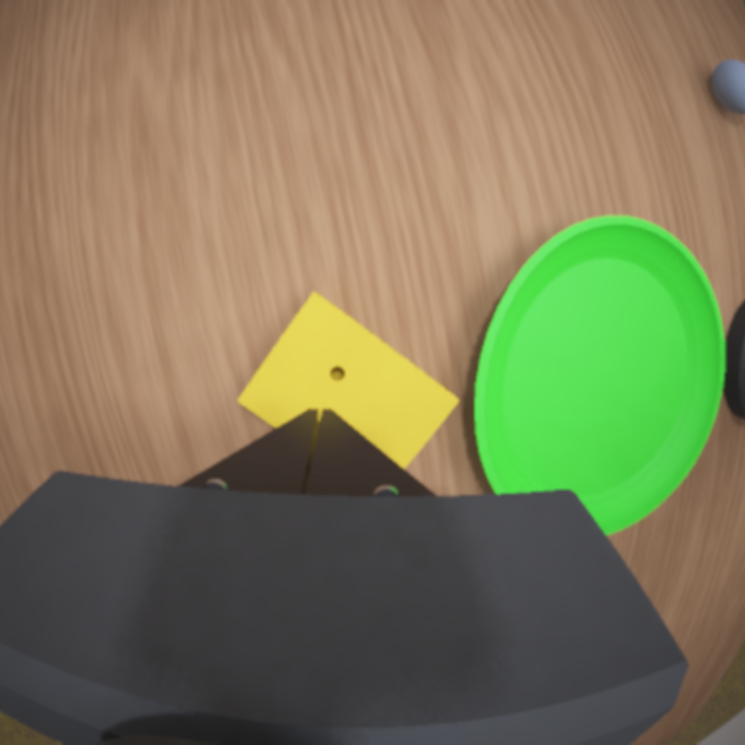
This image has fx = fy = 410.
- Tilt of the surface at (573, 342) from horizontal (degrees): 0
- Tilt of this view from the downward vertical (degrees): 12
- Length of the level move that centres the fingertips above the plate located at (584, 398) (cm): 15
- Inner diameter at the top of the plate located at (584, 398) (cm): 16
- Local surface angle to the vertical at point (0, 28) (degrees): 90
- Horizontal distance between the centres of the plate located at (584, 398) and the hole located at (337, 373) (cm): 14
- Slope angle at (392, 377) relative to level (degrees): 0
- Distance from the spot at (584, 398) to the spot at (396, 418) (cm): 10
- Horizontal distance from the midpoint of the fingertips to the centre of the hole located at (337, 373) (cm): 1
